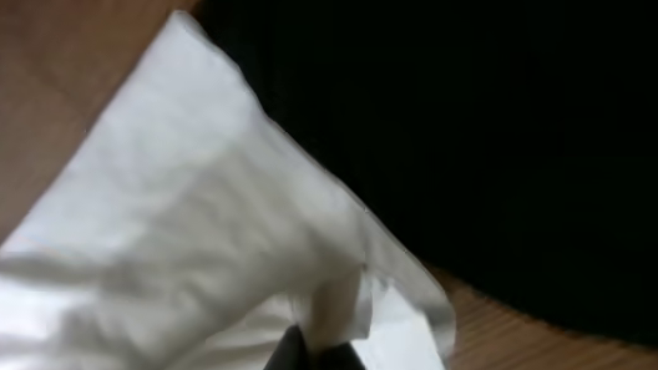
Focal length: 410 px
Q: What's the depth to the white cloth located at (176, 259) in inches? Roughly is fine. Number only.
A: 8
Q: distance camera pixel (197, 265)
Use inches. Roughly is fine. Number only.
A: 8
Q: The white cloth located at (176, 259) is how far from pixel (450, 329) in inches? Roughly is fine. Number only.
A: 5
